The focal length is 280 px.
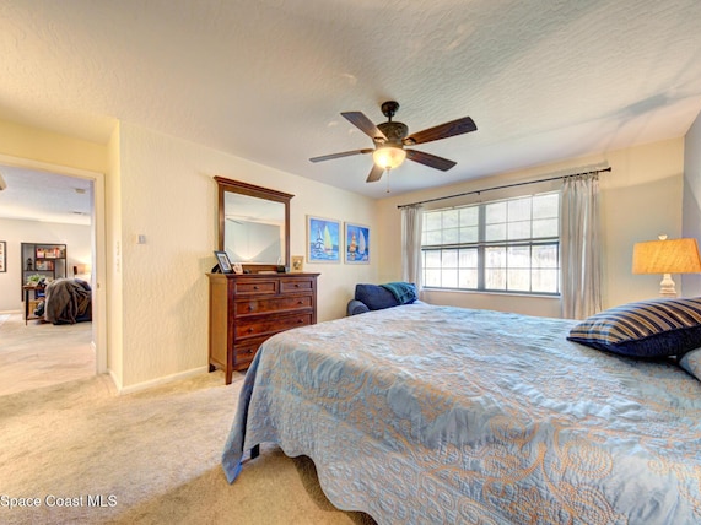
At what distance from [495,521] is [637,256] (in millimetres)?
2792

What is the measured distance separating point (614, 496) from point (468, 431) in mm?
319

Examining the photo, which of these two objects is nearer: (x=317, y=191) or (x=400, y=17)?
(x=400, y=17)

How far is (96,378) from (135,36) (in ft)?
9.83

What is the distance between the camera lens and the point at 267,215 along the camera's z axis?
3460 millimetres

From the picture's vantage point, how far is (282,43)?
5.20ft

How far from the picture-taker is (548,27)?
152 cm

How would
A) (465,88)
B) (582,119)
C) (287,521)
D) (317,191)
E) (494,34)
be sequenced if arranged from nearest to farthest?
(287,521)
(494,34)
(465,88)
(582,119)
(317,191)

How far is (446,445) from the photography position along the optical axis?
2.98 ft

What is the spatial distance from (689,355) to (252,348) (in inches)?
113

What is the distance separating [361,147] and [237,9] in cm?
168

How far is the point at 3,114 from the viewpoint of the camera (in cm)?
225

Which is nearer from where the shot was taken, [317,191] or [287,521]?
[287,521]

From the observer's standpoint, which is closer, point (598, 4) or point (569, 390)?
point (569, 390)

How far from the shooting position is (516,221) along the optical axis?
12.5 feet

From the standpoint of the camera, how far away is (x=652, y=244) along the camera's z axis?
94.7 inches

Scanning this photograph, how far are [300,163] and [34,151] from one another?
2445 millimetres

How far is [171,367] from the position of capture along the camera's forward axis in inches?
106

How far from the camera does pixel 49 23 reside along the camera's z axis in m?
1.43

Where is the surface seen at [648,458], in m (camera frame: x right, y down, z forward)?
(0.66, 0.44, 0.65)

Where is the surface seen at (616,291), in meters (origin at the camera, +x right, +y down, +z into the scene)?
(2.84, 0.31, 3.11)

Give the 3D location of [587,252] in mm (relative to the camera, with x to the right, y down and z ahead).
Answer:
(2575, -114, 3165)

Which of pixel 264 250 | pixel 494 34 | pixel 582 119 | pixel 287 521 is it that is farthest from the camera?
pixel 264 250
